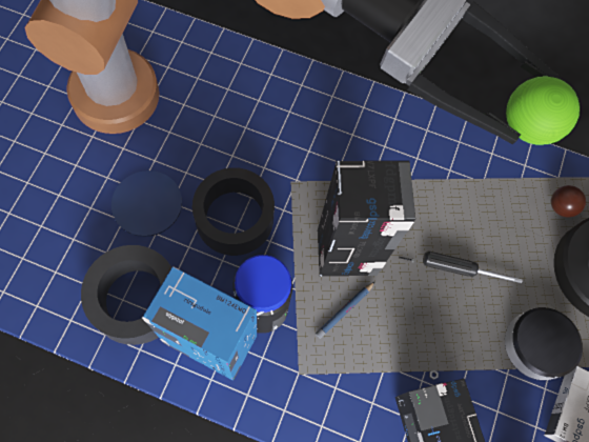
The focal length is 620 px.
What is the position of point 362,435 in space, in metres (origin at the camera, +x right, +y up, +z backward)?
(0.081, -0.256, -0.744)

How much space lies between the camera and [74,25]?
661mm

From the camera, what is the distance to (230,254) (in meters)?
0.81

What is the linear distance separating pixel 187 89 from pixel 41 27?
0.840 feet

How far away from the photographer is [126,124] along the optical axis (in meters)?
0.85

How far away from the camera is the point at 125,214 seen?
0.82 metres

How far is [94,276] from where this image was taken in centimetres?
74.3

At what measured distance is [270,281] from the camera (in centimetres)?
66.7

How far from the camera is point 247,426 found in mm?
740

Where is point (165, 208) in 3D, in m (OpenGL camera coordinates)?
(-0.173, 0.016, -0.825)

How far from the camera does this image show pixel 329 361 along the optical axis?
77.1 cm

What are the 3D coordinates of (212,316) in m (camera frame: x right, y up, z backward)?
(-0.082, -0.096, -0.621)

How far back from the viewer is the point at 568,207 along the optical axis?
82.5 centimetres
